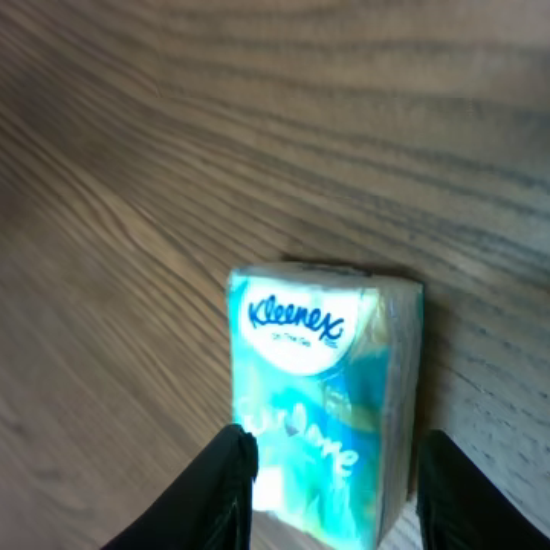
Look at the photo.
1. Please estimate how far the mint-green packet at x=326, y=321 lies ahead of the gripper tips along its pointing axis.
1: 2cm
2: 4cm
2
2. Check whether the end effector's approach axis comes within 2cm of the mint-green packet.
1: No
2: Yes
2
